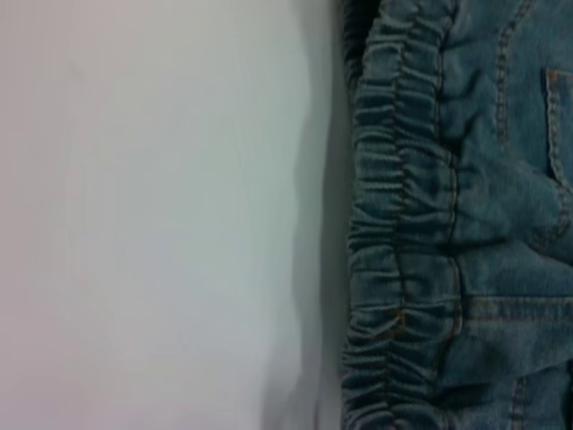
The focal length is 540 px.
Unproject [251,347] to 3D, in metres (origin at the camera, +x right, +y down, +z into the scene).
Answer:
(-0.010, 0.046, 0.195)

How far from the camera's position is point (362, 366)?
0.213 m

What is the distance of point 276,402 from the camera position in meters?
0.198

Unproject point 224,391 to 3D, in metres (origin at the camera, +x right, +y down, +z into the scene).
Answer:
(-0.019, 0.060, 0.188)

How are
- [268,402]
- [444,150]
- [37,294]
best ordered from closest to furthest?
[37,294] < [268,402] < [444,150]

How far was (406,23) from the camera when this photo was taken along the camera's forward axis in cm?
22.2

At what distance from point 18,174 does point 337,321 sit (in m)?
0.125

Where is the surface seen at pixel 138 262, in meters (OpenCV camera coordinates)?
(-0.046, 0.015, 0.179)

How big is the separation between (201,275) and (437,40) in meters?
0.139

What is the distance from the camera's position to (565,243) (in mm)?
258

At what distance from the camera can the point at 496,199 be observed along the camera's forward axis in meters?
0.242

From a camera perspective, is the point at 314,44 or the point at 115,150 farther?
the point at 314,44

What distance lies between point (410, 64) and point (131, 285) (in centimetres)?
14.1

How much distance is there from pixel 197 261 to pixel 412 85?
0.115 metres

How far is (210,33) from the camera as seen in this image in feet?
0.665

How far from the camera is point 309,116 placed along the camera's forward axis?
0.722 feet

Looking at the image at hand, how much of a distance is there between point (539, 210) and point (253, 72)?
0.474 feet

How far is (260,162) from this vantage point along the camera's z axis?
206 mm

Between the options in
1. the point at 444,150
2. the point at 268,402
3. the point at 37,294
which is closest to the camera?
the point at 37,294

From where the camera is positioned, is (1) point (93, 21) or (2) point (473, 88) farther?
(2) point (473, 88)

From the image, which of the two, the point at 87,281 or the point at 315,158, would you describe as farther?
the point at 315,158

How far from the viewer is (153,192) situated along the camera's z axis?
0.605ft
